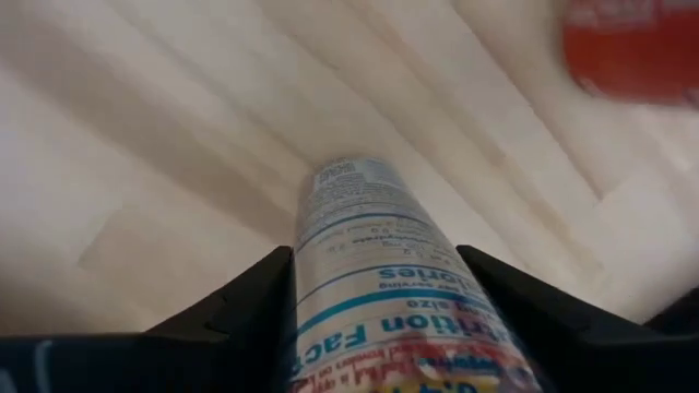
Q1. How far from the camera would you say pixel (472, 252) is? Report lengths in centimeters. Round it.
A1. 10

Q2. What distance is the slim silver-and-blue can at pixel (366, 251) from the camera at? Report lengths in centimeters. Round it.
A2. 8

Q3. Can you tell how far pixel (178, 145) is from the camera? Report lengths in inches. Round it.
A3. 6

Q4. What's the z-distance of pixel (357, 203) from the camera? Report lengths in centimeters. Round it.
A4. 10

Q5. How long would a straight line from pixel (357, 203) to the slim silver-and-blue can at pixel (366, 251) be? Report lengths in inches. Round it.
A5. 1

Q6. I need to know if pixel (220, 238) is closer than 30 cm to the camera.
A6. yes

